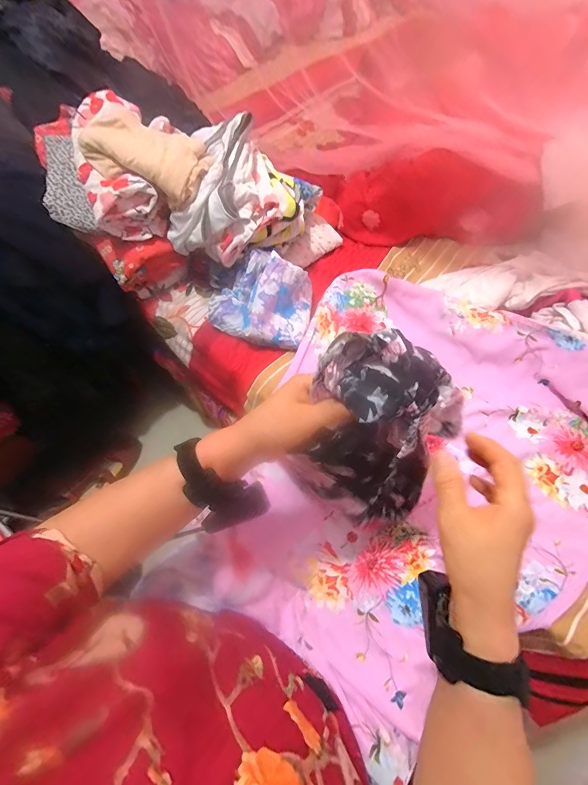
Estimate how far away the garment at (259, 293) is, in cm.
62.7
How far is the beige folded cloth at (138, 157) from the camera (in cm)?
57.7
